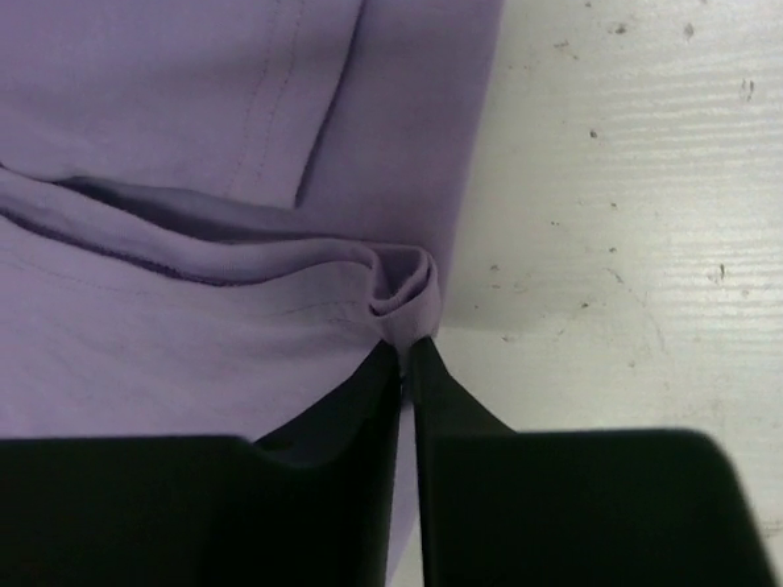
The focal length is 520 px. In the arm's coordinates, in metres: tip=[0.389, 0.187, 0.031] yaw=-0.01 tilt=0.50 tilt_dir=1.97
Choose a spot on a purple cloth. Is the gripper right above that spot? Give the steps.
Purple cloth: at (268, 115)
Spot straight below the gripper: (413, 328)
Offset right in the picture ~ -0.034 m
Offset up in the picture ~ 0.062 m
Picture right, in the arm's axes = (cos(yaw), sin(yaw)) = (cos(-0.01), sin(-0.01)) = (1.000, -0.010)
Picture up, in the arm's axes = (-sin(yaw), cos(yaw)) = (0.010, 1.000)
Move = offset right * picture right + offset up * picture up = -0.034 * (1.000, -0.010) + 0.062 * (0.010, 1.000) = (-0.033, 0.062) m
Goal = tip + move = (0.389, 0.187) + (-0.033, 0.062) = (0.356, 0.249) m
Distance to move = sqrt((-0.033)**2 + 0.062**2) = 0.070 m
Lined up (within 0.02 m)? 0.070 >= 0.02, so no
